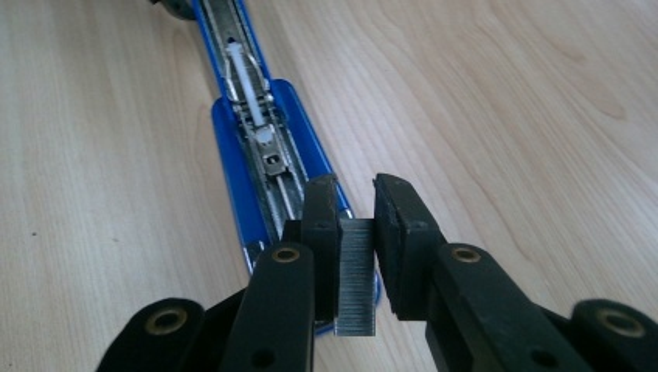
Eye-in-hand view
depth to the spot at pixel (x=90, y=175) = 183 millimetres
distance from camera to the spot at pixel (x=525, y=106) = 194 millimetres
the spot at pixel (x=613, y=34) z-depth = 207 millimetres
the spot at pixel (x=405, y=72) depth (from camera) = 200 millimetres
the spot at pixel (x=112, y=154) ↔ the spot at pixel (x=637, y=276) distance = 281 millimetres
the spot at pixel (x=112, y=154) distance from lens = 186 millimetres
